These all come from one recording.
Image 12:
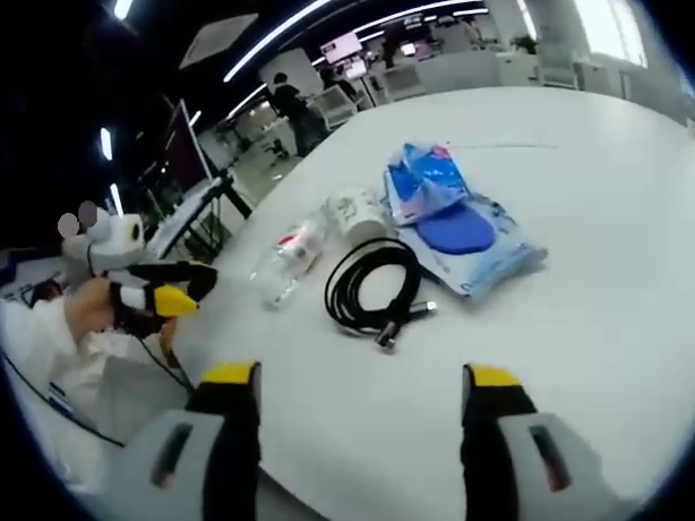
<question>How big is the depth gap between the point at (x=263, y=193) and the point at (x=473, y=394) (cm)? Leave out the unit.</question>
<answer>334.6</answer>
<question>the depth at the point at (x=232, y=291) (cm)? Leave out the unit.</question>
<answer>40.4</answer>
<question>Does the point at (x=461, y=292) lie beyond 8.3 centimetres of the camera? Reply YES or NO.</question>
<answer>YES</answer>
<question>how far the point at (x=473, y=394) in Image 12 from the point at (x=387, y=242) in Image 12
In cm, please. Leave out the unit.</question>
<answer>23.5</answer>
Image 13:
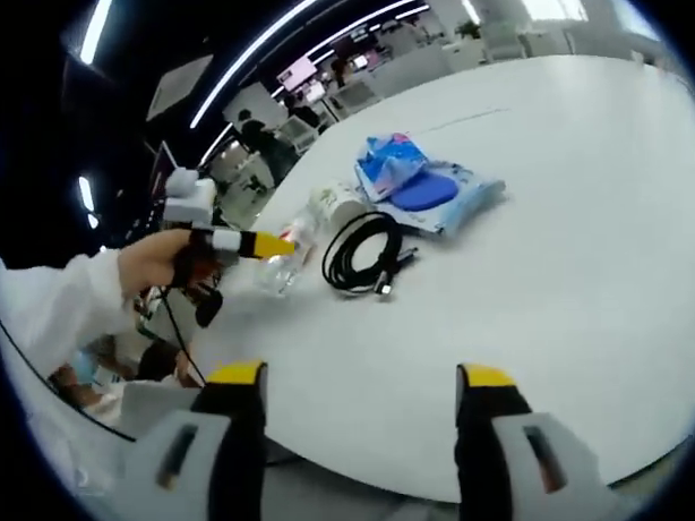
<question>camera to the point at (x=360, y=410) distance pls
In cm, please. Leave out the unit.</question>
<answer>17.3</answer>
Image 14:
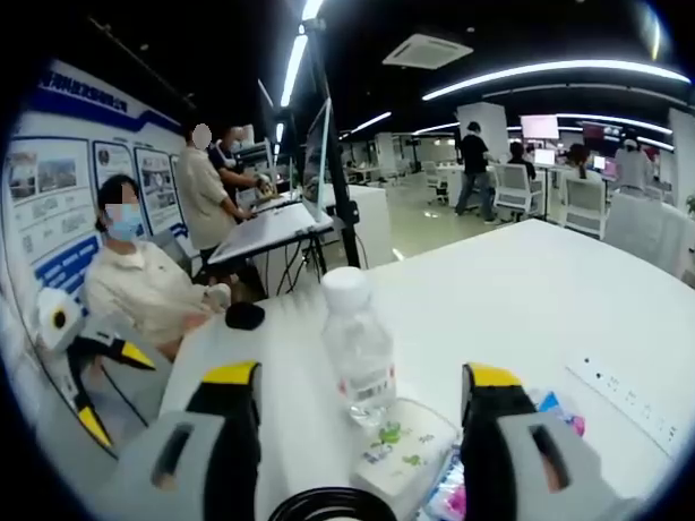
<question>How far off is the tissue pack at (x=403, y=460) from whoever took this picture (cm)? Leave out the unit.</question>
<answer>12.9</answer>
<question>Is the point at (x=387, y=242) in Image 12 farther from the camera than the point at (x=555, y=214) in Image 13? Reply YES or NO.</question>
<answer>YES</answer>
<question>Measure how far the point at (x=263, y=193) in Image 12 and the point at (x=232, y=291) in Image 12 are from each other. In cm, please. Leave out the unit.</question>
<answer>339.5</answer>
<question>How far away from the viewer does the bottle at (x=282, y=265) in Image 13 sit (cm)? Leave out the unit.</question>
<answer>35.2</answer>
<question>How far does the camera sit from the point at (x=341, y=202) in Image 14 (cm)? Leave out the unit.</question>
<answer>60.2</answer>
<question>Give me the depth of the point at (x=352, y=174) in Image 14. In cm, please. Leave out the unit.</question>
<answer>529.8</answer>
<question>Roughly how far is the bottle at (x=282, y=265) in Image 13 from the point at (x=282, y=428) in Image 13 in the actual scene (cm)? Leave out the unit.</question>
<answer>23.1</answer>
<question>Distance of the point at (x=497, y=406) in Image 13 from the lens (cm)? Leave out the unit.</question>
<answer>6.2</answer>
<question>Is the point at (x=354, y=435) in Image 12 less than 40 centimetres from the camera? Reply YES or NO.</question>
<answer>YES</answer>
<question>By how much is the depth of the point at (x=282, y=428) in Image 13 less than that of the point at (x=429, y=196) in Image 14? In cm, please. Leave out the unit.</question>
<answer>466.7</answer>
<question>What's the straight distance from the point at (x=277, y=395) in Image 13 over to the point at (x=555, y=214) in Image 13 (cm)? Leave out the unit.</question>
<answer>35.7</answer>
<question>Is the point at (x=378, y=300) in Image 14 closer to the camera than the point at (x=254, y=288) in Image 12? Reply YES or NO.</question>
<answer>NO</answer>
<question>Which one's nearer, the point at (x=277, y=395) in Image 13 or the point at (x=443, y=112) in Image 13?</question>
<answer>point at (x=277, y=395) in Image 13</answer>
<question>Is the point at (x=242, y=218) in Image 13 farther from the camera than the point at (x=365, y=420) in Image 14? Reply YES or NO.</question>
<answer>YES</answer>
